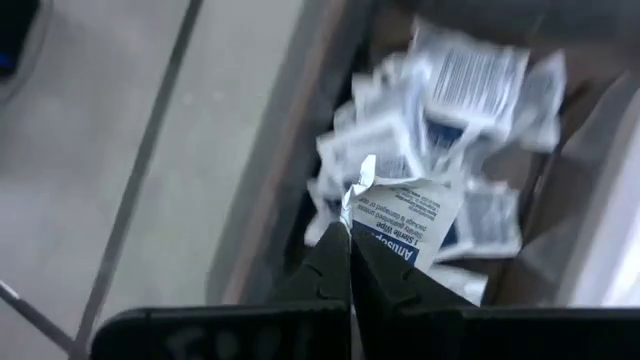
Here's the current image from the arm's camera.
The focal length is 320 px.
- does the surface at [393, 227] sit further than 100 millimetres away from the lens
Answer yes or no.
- yes
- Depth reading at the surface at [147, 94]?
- around 1476 millimetres
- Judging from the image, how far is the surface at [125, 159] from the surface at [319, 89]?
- around 1585 millimetres
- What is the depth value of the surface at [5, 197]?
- around 1759 millimetres
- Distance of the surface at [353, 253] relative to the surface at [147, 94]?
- around 1664 millimetres
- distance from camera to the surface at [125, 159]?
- around 1482 millimetres
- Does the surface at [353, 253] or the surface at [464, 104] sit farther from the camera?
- the surface at [464, 104]
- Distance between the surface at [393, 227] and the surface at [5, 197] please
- around 2388 millimetres
